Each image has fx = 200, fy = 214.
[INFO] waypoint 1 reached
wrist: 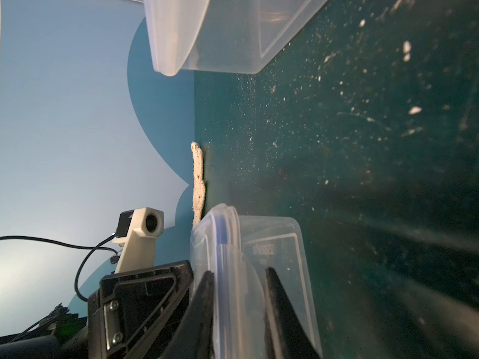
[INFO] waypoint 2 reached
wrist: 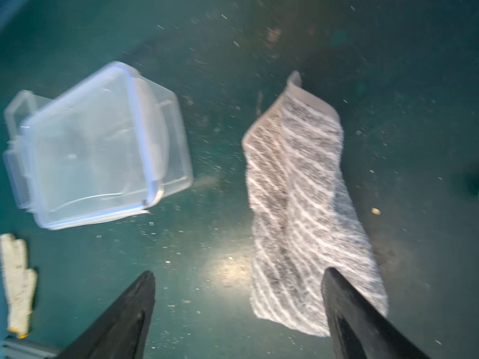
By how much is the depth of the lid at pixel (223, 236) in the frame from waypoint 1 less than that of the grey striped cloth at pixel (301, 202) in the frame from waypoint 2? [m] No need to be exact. 0.07 metres.
